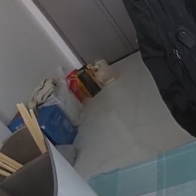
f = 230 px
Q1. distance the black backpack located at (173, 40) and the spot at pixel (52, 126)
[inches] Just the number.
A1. 46.8

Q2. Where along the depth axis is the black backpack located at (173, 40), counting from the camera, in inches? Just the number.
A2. 15.8

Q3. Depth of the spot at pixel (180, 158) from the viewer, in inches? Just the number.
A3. 12.8

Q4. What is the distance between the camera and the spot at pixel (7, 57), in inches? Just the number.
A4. 71.9

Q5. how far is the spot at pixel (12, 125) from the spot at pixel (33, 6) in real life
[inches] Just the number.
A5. 62.0

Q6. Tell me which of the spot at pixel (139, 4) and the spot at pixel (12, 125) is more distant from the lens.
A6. spot at pixel (12, 125)

